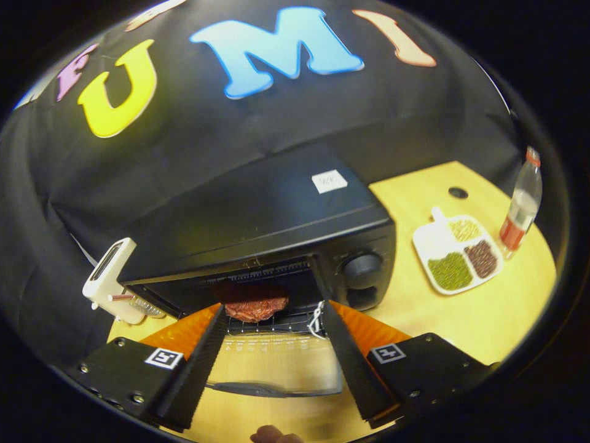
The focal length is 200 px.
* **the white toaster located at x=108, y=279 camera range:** 29 centimeters
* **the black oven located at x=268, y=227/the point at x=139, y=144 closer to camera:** the black oven located at x=268, y=227
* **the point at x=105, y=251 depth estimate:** 40 centimeters
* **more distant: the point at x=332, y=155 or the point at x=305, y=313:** the point at x=332, y=155
